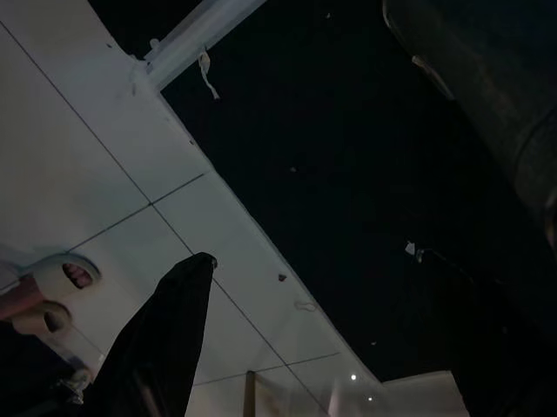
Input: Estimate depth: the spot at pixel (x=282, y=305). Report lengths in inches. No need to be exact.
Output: Around 33in.
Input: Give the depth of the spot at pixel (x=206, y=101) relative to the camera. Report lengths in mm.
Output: I'd say 601mm.
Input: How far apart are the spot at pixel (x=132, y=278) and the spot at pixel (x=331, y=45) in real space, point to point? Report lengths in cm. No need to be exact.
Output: It's about 72cm.
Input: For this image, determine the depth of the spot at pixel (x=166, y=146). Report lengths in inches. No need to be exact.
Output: Roughly 27in from the viewpoint.
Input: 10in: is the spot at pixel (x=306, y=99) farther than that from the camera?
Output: yep
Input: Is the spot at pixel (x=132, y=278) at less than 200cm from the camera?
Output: yep
